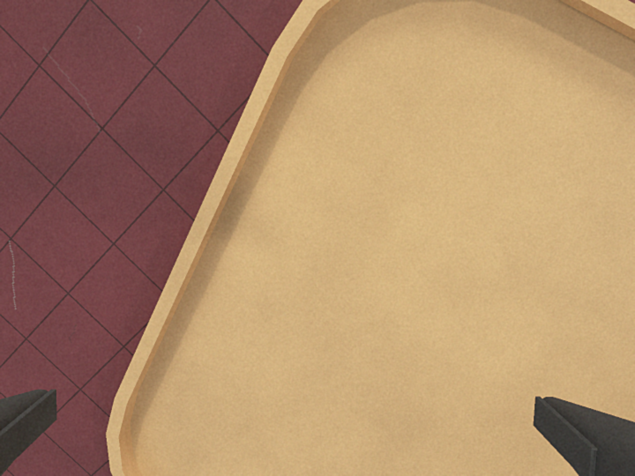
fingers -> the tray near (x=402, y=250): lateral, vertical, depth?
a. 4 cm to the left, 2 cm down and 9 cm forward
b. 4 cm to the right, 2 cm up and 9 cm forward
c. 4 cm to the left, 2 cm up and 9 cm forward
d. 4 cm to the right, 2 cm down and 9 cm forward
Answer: b. 4 cm to the right, 2 cm up and 9 cm forward
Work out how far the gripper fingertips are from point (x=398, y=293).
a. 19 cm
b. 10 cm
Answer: b. 10 cm
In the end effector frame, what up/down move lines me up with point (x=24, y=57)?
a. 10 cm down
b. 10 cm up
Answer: b. 10 cm up
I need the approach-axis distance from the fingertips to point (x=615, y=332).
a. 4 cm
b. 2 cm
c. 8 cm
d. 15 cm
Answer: c. 8 cm
